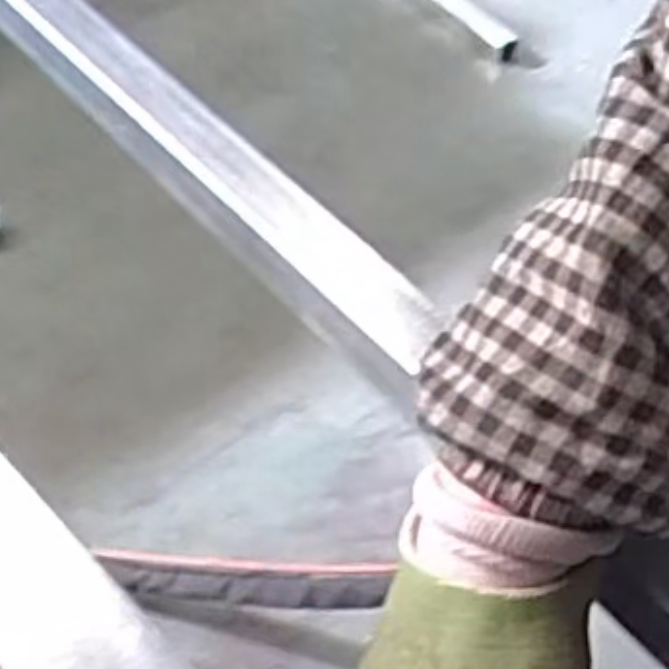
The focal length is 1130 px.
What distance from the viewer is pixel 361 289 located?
67.17 inches

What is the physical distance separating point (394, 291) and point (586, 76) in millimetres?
708

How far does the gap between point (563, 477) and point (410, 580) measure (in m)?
0.059

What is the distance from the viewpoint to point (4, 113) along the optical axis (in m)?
1.871

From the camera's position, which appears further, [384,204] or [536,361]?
[384,204]

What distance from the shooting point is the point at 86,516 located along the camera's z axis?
1.378 meters

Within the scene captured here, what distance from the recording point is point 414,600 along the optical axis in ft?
1.068

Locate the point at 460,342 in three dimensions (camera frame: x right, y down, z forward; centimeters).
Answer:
(3.6, 0.3, 33.0)

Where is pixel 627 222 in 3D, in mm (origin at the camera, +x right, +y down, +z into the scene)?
(73, -27, 294)

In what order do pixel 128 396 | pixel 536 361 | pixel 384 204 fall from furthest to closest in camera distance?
1. pixel 384 204
2. pixel 128 396
3. pixel 536 361

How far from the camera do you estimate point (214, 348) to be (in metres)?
1.541

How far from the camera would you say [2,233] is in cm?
174.2

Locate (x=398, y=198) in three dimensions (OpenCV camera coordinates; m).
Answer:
(0.103, -0.221, 1.911)

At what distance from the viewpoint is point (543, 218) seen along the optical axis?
32.6cm

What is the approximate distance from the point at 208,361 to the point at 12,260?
16.33 inches

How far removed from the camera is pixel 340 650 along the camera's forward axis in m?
1.300

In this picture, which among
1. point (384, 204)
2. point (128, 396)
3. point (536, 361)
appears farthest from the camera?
point (384, 204)

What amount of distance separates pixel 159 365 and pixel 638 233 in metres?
1.273

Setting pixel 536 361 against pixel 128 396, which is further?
pixel 128 396

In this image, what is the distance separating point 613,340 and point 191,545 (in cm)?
113.8

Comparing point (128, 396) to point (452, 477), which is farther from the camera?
point (128, 396)

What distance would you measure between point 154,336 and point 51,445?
0.670 feet

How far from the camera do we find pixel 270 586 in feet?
4.039
